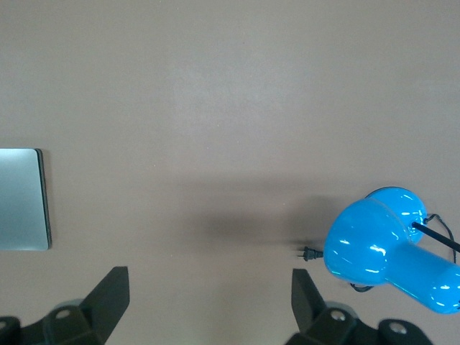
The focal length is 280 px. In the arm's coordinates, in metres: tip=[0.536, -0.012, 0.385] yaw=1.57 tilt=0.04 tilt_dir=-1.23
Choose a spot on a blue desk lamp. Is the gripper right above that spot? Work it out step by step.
Blue desk lamp: pixel (371, 248)
Spot straight below the gripper: (231, 178)
Gap right in the picture ≈ 0.169 m
Gap up in the picture ≈ -0.049 m
Picture right, in the arm's axes = (cos(yaw), sin(yaw)) = (cos(1.57), sin(1.57)) = (0.001, 1.000)
Picture up, in the arm's axes = (-sin(yaw), cos(yaw)) = (-1.000, 0.001)
Move = gap right × picture right + gap up × picture up = 0.169 × (0.001, 1.000) + (-0.049) × (-1.000, 0.001) = (0.049, 0.169) m
New position = tip + move = (0.536, -0.012) + (0.049, 0.169) = (0.585, 0.157) m
Distance to move = √(0.049² + 0.169²) = 0.176 m
Lined up (within 0.02 m)? 0.176 ≥ 0.02, so no
